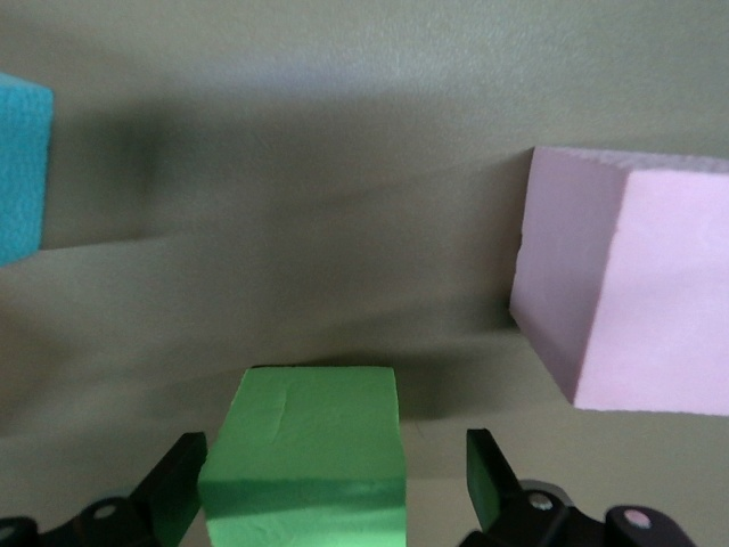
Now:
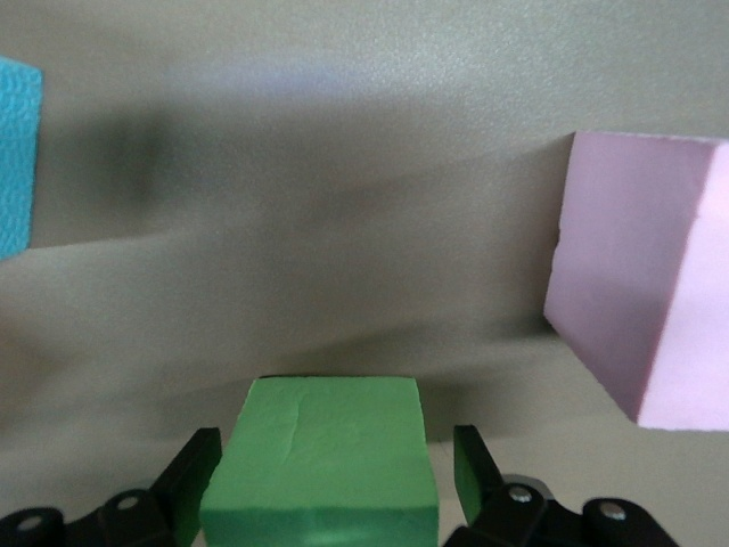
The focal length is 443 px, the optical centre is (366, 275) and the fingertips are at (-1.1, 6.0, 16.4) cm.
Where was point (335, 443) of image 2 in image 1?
[318, 424]
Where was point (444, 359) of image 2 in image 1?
[420, 350]
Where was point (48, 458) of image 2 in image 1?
[57, 441]
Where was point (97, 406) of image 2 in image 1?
[103, 393]
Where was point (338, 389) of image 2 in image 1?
[323, 377]
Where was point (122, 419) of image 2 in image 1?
[126, 405]
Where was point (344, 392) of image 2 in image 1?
[328, 380]
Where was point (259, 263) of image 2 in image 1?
[250, 264]
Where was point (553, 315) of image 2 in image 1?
[515, 311]
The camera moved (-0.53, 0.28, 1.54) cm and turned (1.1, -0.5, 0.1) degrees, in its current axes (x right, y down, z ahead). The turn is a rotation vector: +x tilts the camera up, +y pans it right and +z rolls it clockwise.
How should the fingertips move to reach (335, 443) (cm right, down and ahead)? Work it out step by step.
Same point in image 1: (318, 424)
Lens distortion: small
With the camera's turn undone = (318, 424) rotated by (-1.1, 0.5, -0.1) degrees = (322, 433)
Shift in x = 322 - 335 = -13 px
Pixels from centre = 322 - 366 = -44 px
Depth = (focal length × move right - pixels from centre × move ahead) / shift = (443 × (-0.53) - (-44) × 1.54) / (-13) = (-234.79 - (-67.76)) / (-13) = -167.03 / (-13) = 12.8 cm
Right of the camera = (x - centre x) × depth / focal length = (335 - 366) × 12.8 / 443 = -0.9 cm
Down from the camera = (y - centre y) × depth / focal length = (443 - 275) × 12.8 / 443 = 4.9 cm
Offset = (right, down, depth) - fingertips = (-0.9, 4.9, 12.8) - (-1.1, 6.0, 16.4) = (0.2, -1.1, -3.6) cm
Would closing now pinch that exact spot? maybe
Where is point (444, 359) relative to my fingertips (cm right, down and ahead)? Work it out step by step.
Same point in image 1: (420, 350)
Lens distortion: small
With the camera's turn undone = (420, 350) rotated by (-1.1, 0.5, -0.1) degrees = (424, 359)
Shift in x = 424 - 444 = -20 px
Pixels from centre = 424 - 366 = 58 px
Depth = (focal length × move right - pixels from centre × move ahead) / shift = (443 × (-0.53) - 58 × 1.54) / (-20) = (-234.79 - 89.32) / (-20) = -324.11 / (-20) = 16.2 cm
Right of the camera = (x - centre x) × depth / focal length = (444 - 366) × 16.2 / 443 = 2.9 cm
Down from the camera = (y - centre y) × depth / focal length = (359 - 275) × 16.2 / 443 = 3.1 cm
Offset = (right, down, depth) - fingertips = (2.9, 3.1, 16.2) - (-1.1, 6.0, 16.4) = (4.0, -2.9, -0.2) cm
Would closing now pinch that exact spot? no
